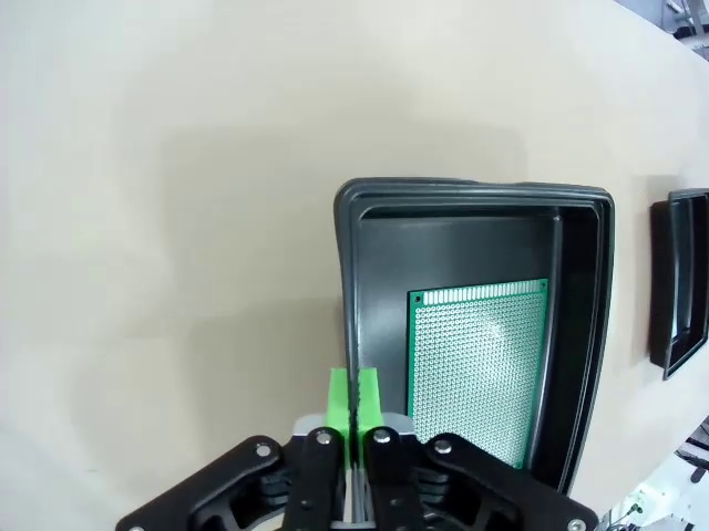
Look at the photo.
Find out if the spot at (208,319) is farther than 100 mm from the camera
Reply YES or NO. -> YES
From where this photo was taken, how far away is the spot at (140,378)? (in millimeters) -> 182 mm
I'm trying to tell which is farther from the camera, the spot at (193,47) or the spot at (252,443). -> the spot at (193,47)
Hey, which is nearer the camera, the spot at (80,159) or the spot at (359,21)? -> the spot at (80,159)
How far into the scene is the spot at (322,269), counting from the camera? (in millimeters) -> 208 mm
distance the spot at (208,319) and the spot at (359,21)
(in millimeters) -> 183 mm
